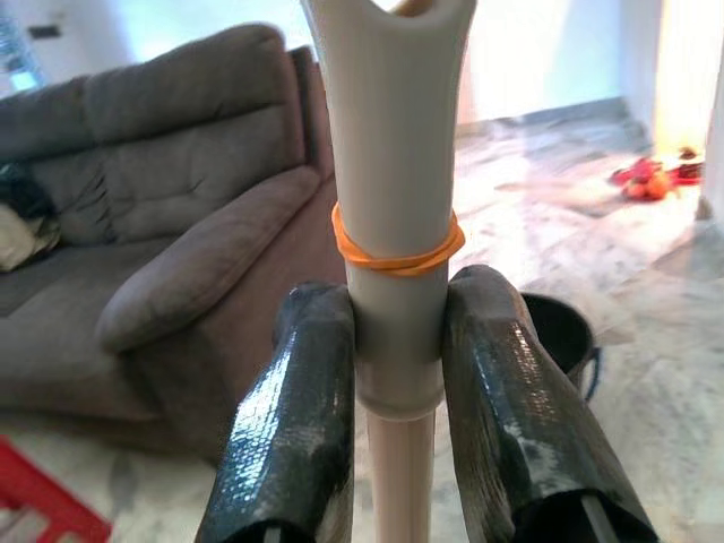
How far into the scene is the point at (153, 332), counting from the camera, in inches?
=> 32.8 inches
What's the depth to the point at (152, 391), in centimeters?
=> 96.3 centimeters
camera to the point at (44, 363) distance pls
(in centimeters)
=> 101.2 centimeters
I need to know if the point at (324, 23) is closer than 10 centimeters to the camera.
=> yes
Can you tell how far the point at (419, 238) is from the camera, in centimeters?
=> 7.8 centimeters
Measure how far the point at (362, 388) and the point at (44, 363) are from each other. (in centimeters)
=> 116.0 centimeters
